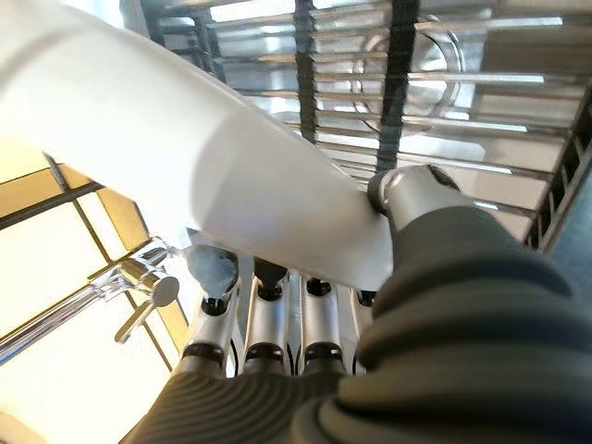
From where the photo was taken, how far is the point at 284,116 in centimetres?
27.9

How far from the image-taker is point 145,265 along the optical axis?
0.34m

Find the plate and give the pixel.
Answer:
(184, 156)

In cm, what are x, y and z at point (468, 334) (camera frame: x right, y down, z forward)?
(2.8, 1.7, 4.5)

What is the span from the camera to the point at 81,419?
483 millimetres

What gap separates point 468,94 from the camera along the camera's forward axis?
0.19 metres

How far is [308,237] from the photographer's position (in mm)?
87

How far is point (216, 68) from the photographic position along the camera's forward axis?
0.28 m

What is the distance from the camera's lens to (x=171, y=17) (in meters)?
0.24

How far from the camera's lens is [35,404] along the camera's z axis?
0.42m

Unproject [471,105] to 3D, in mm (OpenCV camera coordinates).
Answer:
(121, -79, 189)
